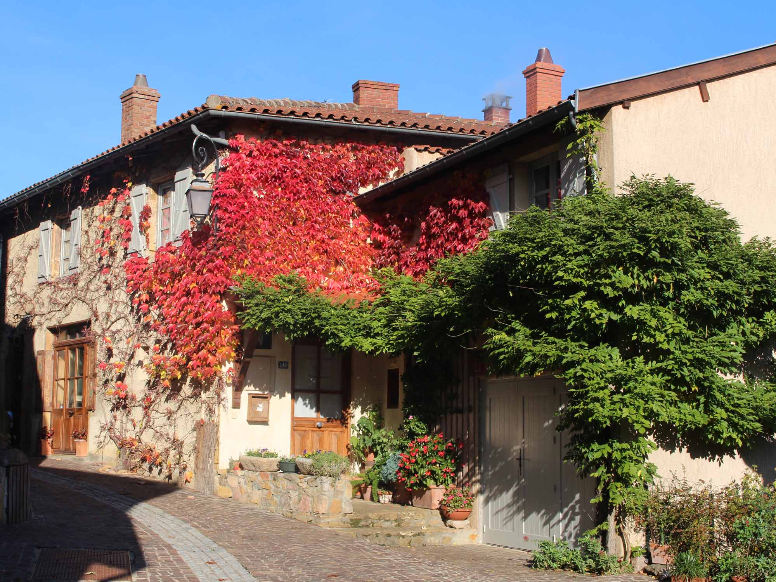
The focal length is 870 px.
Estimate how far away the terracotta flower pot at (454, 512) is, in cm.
1113.3
